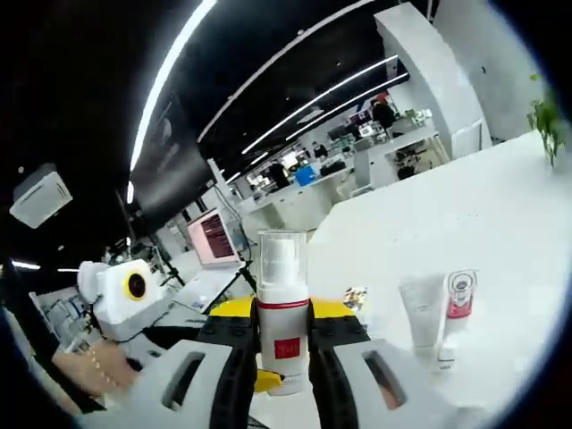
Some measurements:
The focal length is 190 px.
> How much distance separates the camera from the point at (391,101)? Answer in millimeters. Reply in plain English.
The distance from the camera to the point at (391,101) is 4213 mm.
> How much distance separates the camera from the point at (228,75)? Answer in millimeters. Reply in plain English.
The distance from the camera to the point at (228,75) is 2133 mm.
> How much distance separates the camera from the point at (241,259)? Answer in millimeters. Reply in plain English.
The distance from the camera to the point at (241,259) is 706 mm.
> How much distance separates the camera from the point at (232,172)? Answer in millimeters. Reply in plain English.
The distance from the camera to the point at (232,172) is 5155 mm.
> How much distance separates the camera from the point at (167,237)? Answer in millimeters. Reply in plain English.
The distance from the camera to the point at (167,237) is 4516 mm.
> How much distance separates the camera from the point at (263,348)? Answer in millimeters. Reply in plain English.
The distance from the camera to the point at (263,348) is 92 mm.
